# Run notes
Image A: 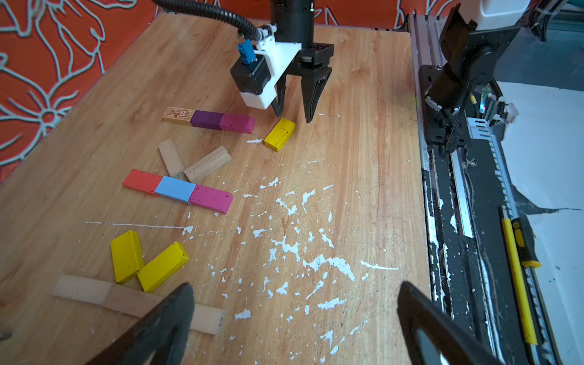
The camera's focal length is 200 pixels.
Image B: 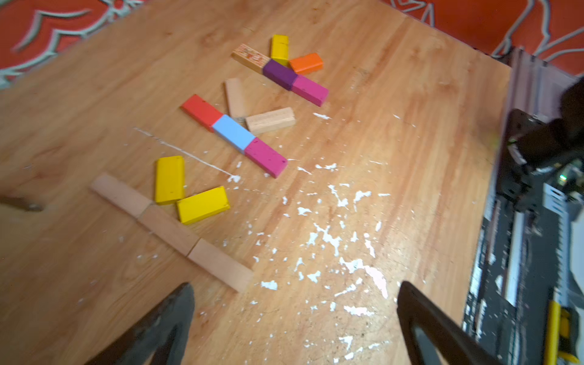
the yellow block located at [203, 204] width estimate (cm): 3.2
